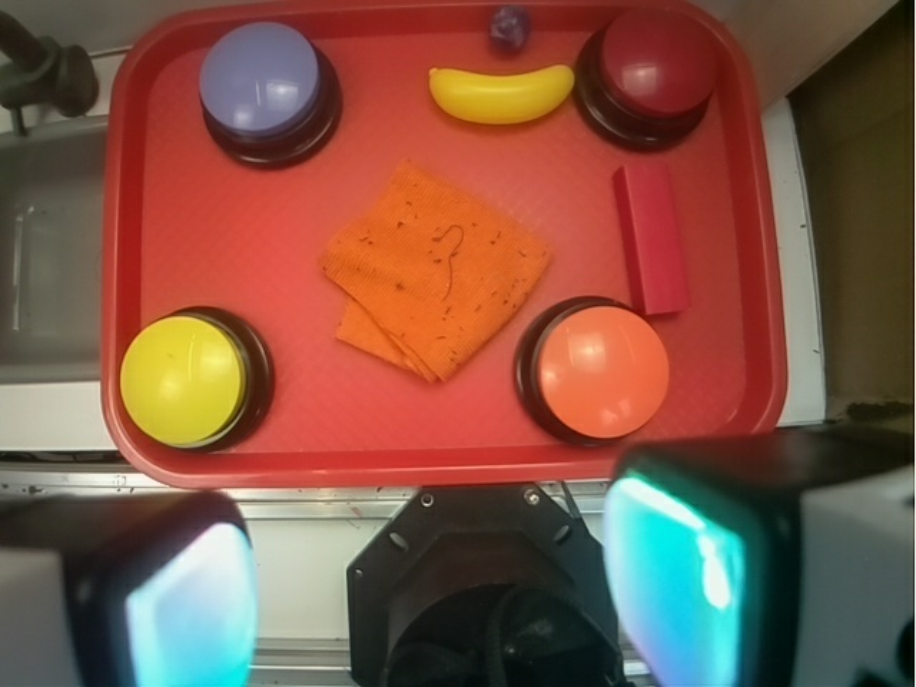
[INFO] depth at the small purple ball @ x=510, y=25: 297 mm
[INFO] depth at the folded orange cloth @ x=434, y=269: 291 mm
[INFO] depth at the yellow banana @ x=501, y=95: 287 mm
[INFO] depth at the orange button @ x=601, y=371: 260 mm
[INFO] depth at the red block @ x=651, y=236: 284 mm
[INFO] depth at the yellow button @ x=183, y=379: 256 mm
